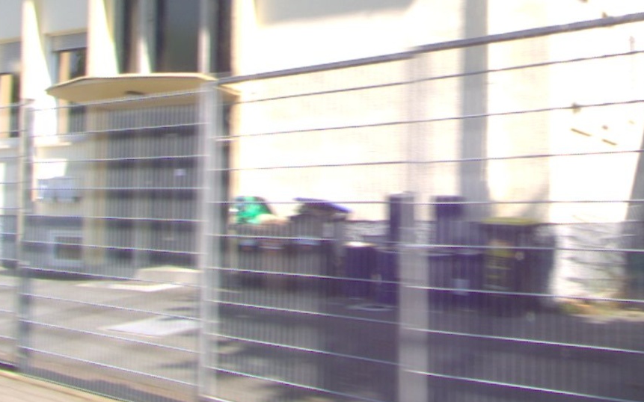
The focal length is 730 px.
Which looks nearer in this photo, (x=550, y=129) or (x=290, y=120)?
(x=550, y=129)

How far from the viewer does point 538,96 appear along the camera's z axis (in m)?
8.29

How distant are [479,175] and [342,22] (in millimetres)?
2870

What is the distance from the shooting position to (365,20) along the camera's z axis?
32.0ft

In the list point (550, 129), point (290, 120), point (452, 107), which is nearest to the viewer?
point (550, 129)

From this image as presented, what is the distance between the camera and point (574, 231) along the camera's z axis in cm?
855

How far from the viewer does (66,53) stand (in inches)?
544

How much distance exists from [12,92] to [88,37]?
2.60m

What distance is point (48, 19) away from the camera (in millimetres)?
13513

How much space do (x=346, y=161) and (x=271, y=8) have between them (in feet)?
8.23

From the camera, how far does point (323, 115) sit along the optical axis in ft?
33.2

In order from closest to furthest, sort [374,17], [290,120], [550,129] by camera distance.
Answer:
[550,129], [374,17], [290,120]

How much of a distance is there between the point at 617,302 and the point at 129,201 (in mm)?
7806

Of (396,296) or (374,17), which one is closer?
(396,296)

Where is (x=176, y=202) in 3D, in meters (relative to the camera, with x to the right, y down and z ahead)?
(-2.13, 0.00, 11.89)

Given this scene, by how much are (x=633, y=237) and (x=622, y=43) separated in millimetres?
3031

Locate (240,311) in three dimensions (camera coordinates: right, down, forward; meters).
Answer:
(-0.86, 1.19, 8.69)

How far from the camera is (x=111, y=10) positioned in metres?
12.6

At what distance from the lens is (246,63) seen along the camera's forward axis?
423 inches

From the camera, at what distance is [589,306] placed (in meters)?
8.08

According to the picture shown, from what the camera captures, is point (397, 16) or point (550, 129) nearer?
point (550, 129)

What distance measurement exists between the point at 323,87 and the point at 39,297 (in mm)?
4988

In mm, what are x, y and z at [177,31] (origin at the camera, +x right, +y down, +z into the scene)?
(-2451, -2876, 13620)
